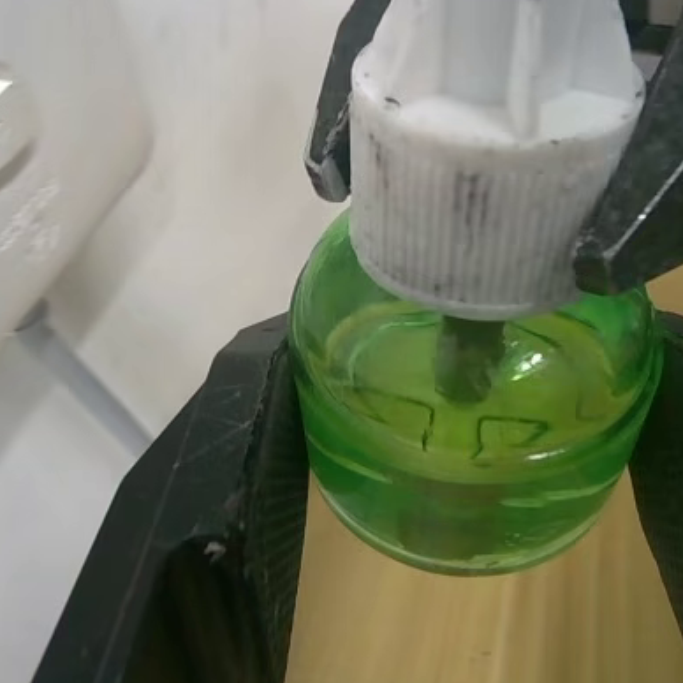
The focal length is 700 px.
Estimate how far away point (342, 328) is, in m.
0.07
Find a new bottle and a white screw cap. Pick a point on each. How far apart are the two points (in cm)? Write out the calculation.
New bottle: at (469, 423), depth ≈ 6.9 cm
White screw cap: at (486, 183), depth ≈ 5.5 cm
Gap in the image plane ≈ 2.2 cm
Depth gap = 6.9 − 5.5 = 1.4 cm
Straight-line distance = √(gap in the image plane² + depth gap²) = √(2.2² + 1.4²) = 2.6 cm
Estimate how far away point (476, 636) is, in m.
0.27
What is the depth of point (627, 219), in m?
0.06
